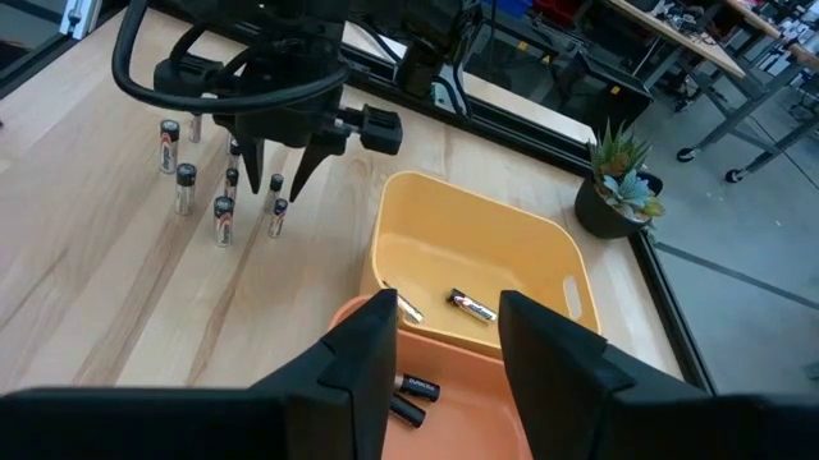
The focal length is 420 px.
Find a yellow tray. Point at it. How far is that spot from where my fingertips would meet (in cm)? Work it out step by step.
Where the fingertips would meet: at (451, 303), depth ≈ 10.9 cm
Yellow tray: at (458, 242), depth ≈ 42.6 cm
Forward = object depth − fingertip depth = 42.6 − 10.9 = 31.7 cm
Right of the fingertips ≈ 3.8 cm
Down from the fingertips ≈ -0.9 cm
Straight-line distance = √(forward² + right² + down²) = √(31.7² + 3.8² + (-0.9)²) = 31.9 cm
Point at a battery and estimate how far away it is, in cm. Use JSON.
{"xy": [169, 127], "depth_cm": 32.7}
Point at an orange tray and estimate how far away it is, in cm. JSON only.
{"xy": [470, 429], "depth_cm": 32.0}
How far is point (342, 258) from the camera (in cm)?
37.8
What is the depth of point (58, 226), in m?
0.295
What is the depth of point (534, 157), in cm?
63.2
